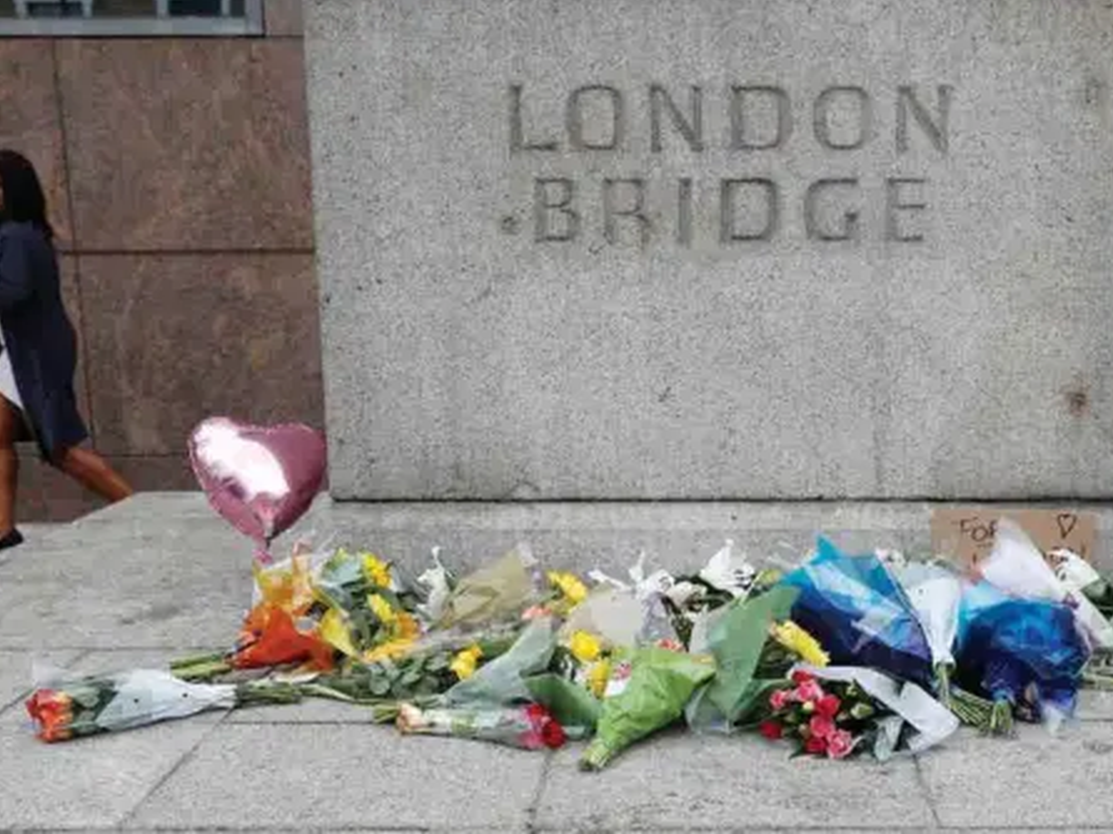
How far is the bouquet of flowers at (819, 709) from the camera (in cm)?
286.9
